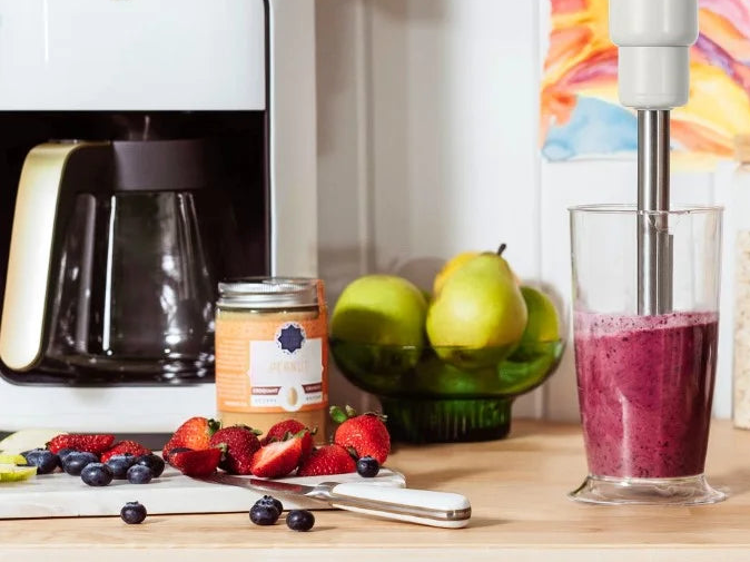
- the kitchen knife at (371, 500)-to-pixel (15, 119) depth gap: 0.21 m
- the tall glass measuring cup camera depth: 1.38 m
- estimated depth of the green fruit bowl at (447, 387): 1.57 m
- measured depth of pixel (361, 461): 1.41 m
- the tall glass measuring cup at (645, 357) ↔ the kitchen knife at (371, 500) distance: 0.16 m
